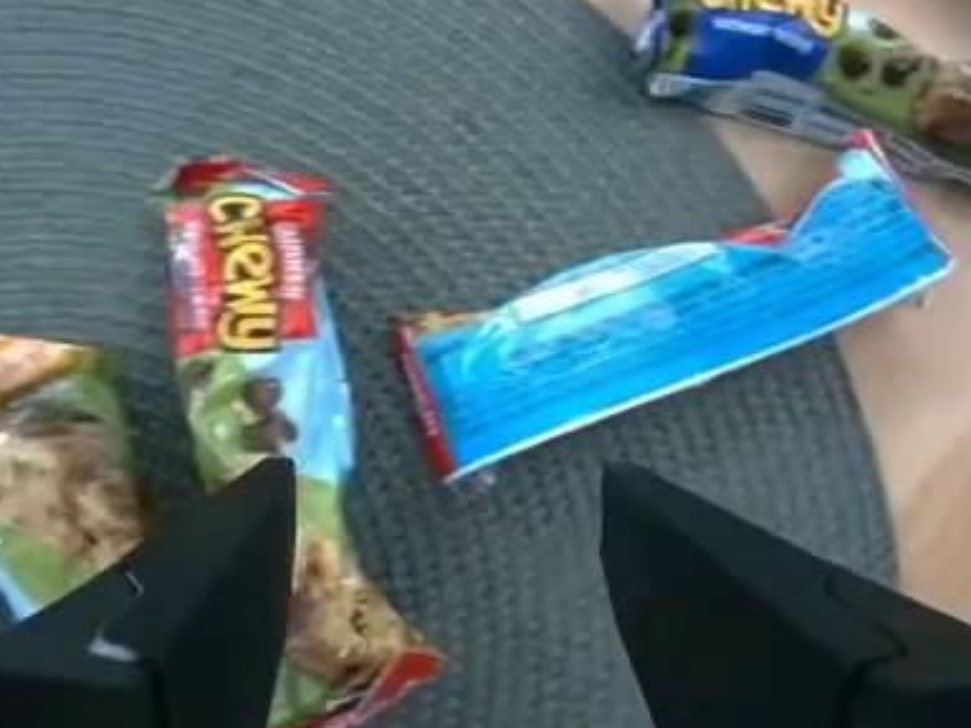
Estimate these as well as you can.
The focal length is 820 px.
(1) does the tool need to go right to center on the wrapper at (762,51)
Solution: Yes
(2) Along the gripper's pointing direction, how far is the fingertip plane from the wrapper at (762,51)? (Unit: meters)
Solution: 0.099
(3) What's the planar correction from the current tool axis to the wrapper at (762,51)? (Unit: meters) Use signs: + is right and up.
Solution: (0.077, 0.056)
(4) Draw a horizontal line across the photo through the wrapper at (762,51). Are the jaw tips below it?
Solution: Yes
